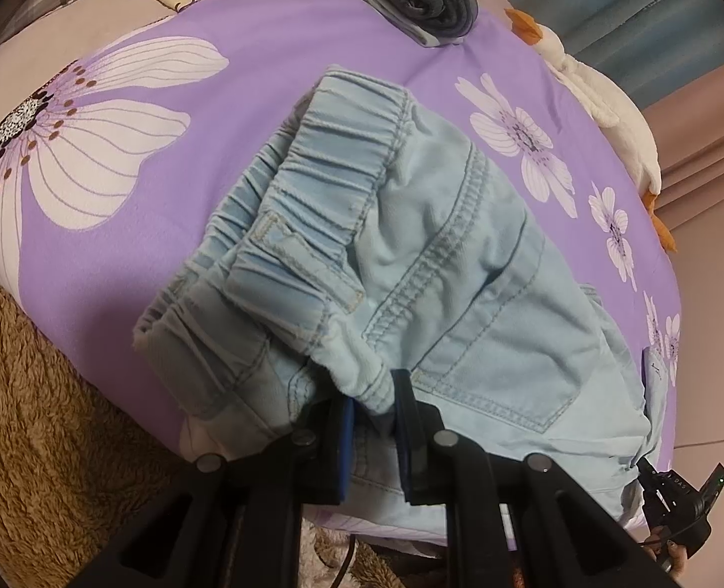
Is the spot at pixel <513, 254> or the spot at pixel <283, 245> the nearer one? The spot at pixel <283, 245>
Determine whether the spot at pixel <398, 249> is positioned at a distance of less than 30 cm from the camera. Yes
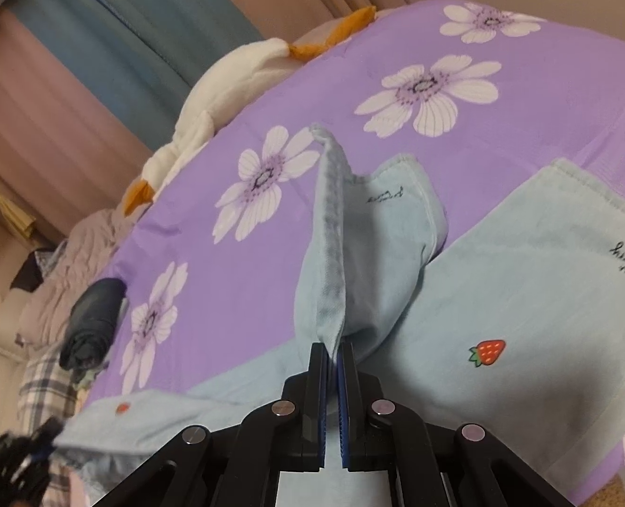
Is the spot at pixel <363, 302> or the spot at pixel <471, 179> the nearer one? The spot at pixel <363, 302>
Determine whether the spot at pixel <180, 149> is positioned at a distance of less than 200 cm from the camera. Yes
